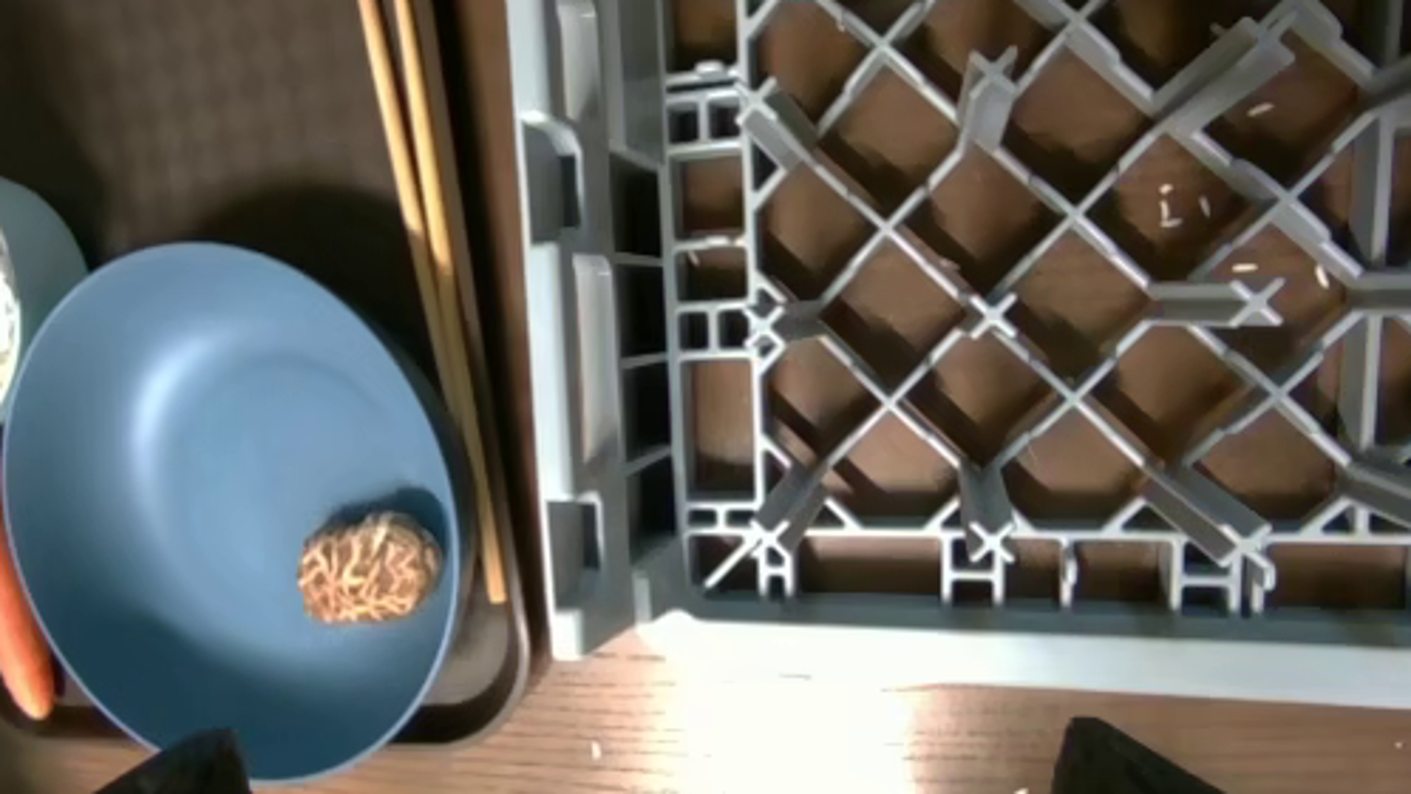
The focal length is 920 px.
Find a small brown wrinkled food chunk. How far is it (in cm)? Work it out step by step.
Pixel: (372, 562)
Edge pixels: (369, 517), (369, 622)
Apparent span = 622 - 517 = 105 px
Physical span: about 4.1 cm
Distance = focal length * physical span / apparent span = 920 * 4.1 / 105 = 35.9 cm
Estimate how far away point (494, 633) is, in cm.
36.2
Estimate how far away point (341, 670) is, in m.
0.37
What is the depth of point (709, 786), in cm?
35.3
